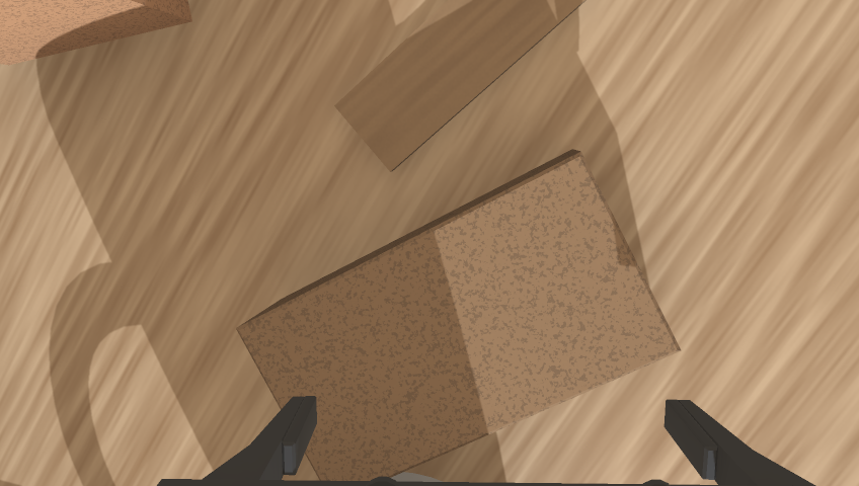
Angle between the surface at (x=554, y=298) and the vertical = 90 deg
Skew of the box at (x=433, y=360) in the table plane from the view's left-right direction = 28 deg
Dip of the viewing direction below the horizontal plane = 78 deg
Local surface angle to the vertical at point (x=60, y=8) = 0 deg
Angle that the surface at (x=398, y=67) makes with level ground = 0 deg
